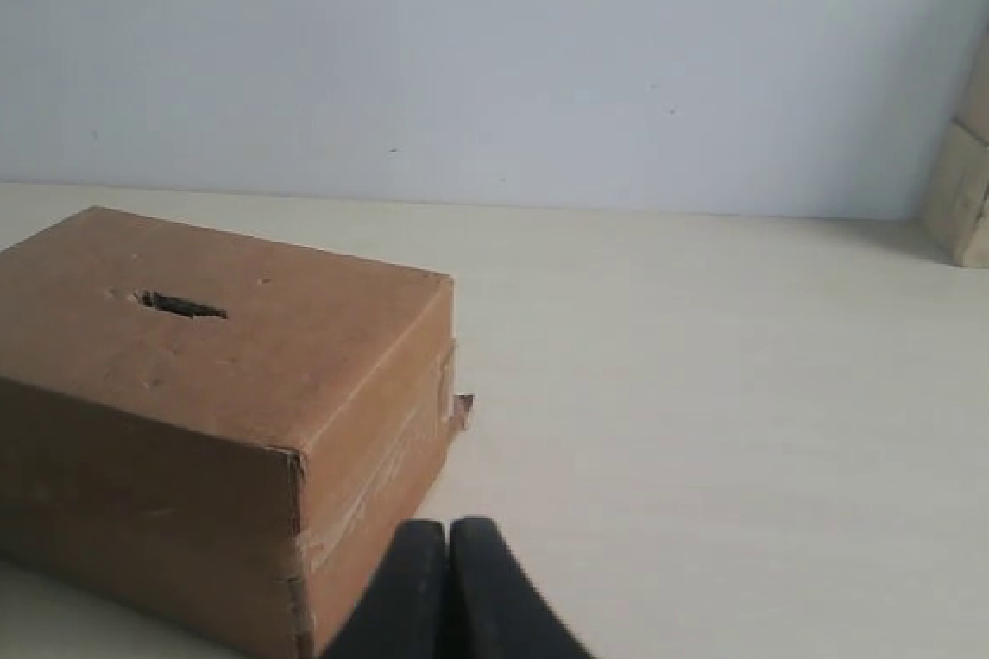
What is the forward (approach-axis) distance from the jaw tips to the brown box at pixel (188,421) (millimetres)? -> 156mm
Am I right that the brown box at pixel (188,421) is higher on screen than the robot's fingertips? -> yep
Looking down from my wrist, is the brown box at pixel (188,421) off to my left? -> yep
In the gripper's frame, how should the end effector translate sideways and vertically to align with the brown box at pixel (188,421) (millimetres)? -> left by 81mm, then down by 49mm
